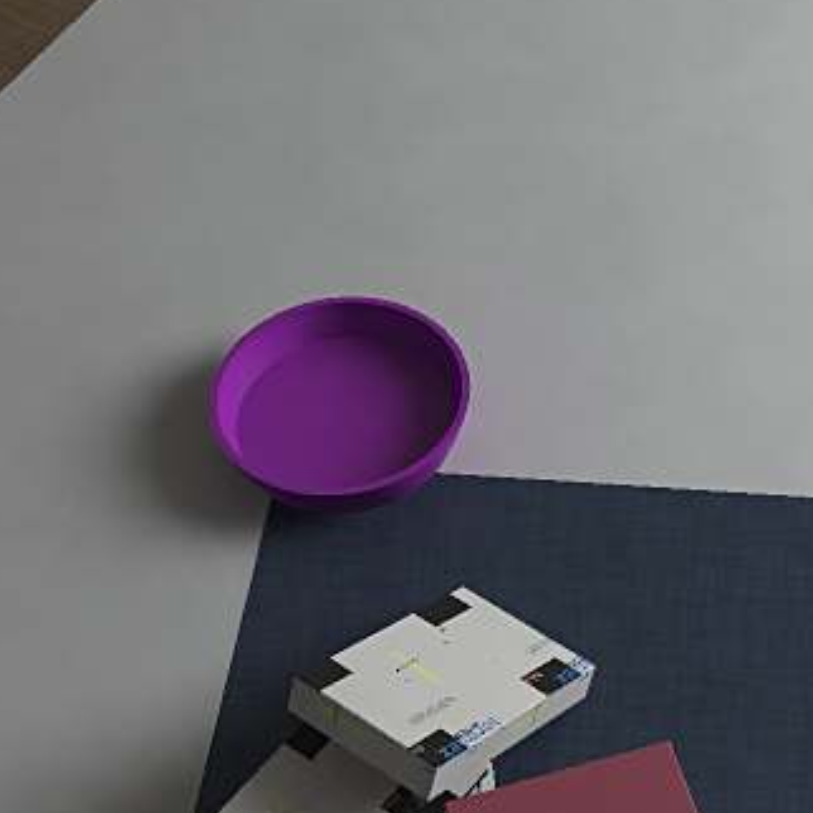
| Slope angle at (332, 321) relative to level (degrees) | 72 |
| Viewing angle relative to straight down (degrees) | 41 |
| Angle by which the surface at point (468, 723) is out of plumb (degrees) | 61 |
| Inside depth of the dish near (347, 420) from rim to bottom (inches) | 0.6 |
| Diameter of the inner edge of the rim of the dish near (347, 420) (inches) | 3.8 |
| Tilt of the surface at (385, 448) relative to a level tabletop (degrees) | 0 |
